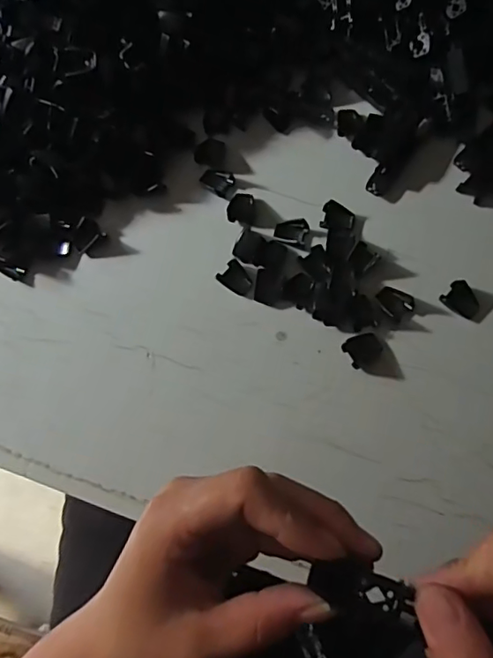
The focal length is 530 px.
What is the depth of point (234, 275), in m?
0.364
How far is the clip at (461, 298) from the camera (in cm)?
35.4
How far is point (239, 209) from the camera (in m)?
0.379
